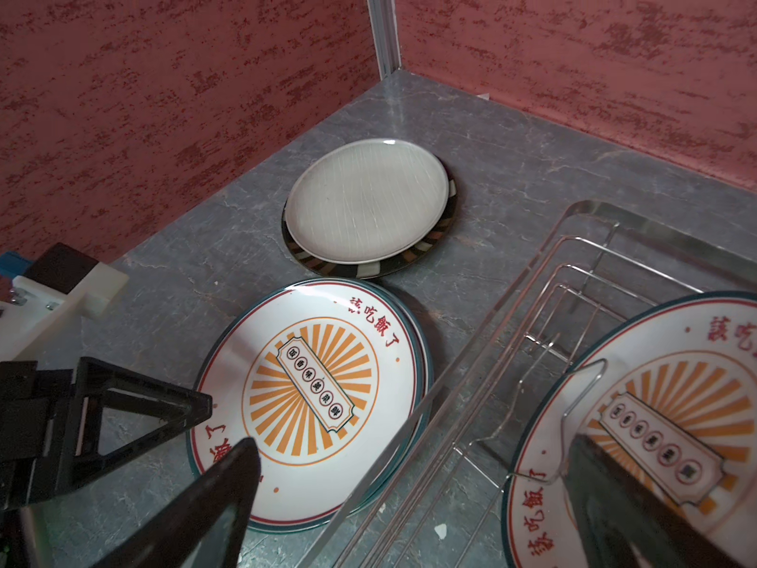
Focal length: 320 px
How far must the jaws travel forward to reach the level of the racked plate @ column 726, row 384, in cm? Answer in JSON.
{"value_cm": 4.7}

